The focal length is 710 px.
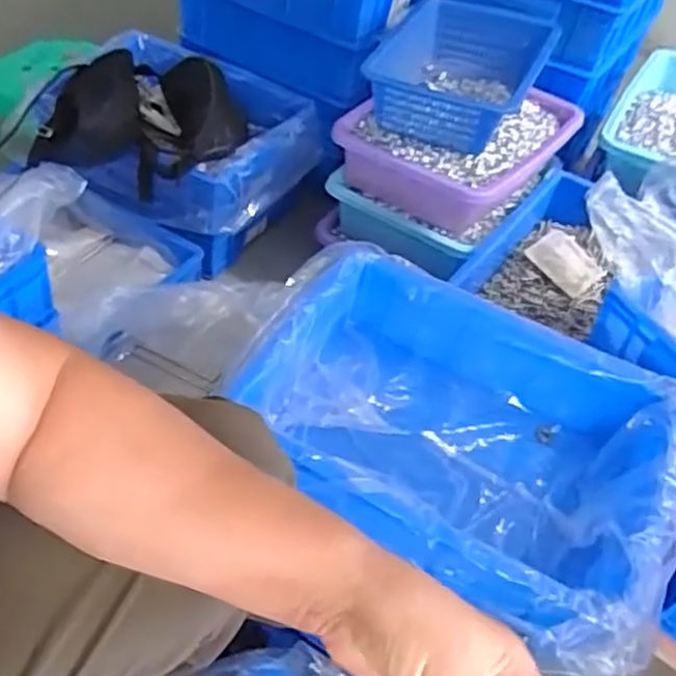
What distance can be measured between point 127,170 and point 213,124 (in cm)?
18.2

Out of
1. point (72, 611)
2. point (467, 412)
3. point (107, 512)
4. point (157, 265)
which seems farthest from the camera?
point (157, 265)

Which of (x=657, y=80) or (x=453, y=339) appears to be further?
(x=657, y=80)

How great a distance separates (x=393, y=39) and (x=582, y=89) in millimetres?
329

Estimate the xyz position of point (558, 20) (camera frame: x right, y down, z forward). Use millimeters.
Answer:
(345, -500, 1246)

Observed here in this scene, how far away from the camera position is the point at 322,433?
0.803m

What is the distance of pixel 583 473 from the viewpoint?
31.63 inches

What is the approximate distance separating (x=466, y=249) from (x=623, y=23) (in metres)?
0.452

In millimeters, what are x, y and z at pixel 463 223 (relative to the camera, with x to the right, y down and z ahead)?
(191, -172, 1157)

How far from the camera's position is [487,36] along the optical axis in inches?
50.65

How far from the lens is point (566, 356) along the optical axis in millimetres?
818

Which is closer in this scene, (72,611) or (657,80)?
(72,611)

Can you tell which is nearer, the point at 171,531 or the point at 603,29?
the point at 171,531

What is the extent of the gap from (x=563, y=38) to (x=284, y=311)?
2.613 feet

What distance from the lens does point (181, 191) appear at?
1183mm

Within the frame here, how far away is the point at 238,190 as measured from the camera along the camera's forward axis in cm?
116.5

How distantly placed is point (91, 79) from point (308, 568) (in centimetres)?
104.6

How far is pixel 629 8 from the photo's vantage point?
4.019 ft

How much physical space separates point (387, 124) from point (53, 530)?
0.927 m

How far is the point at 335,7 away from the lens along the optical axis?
1275 millimetres

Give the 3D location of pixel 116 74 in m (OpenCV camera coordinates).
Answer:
(-0.364, -0.426, 1.181)

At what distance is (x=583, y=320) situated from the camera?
1.165 metres

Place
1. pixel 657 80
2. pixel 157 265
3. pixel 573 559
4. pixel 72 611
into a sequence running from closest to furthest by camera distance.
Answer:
pixel 72 611
pixel 573 559
pixel 157 265
pixel 657 80
